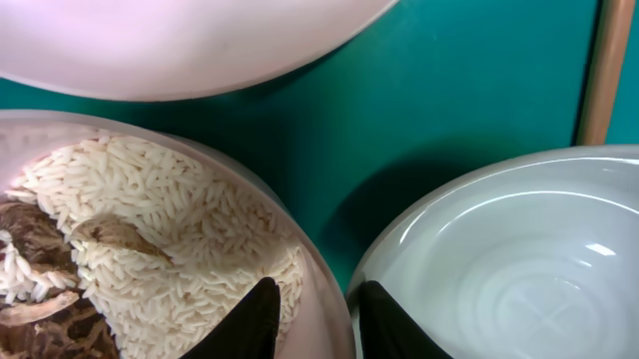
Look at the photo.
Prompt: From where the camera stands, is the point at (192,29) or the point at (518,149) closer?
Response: The point at (192,29).

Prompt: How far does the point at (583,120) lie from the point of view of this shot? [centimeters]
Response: 11.1cm.

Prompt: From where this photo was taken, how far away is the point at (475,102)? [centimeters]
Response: 10.8cm.

